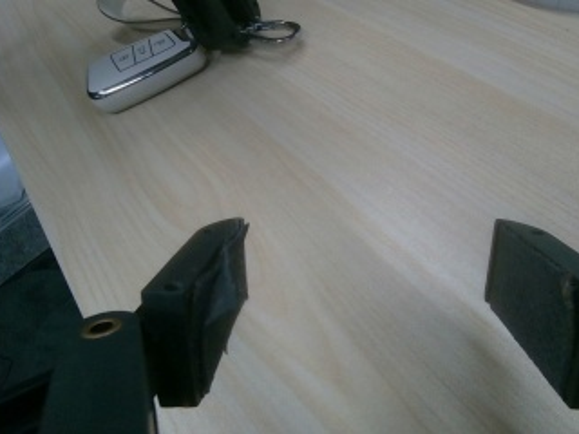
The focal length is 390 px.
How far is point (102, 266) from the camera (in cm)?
17.2
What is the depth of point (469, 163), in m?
0.16
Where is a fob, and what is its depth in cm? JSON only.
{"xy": [138, 71], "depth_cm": 20.9}
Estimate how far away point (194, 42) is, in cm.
21.2
